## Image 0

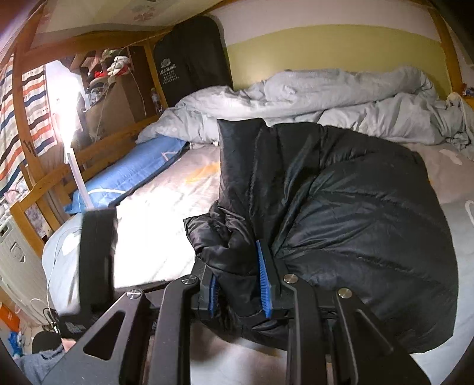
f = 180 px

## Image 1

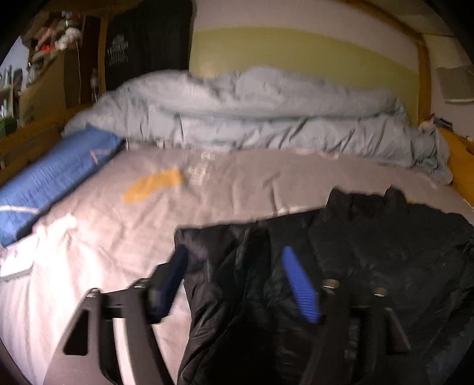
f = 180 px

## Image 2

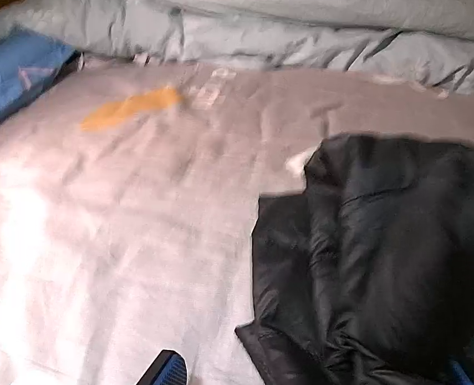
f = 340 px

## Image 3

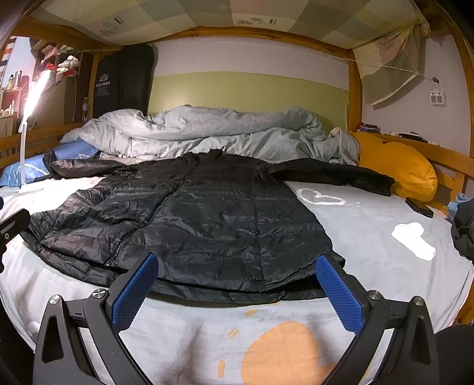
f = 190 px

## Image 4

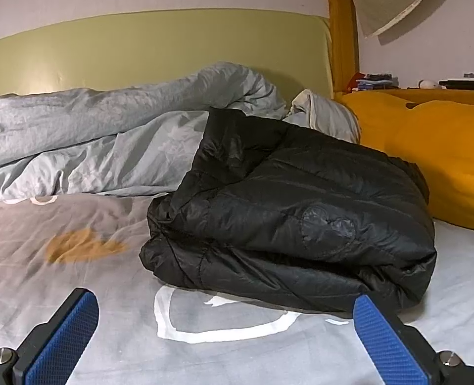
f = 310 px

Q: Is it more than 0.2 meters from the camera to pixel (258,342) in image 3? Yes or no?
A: No.
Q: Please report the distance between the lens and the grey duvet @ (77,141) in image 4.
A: 0.641 meters.
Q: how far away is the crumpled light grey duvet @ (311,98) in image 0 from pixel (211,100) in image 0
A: 0.437 meters.
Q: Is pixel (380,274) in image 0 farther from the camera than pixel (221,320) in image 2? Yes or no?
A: No.
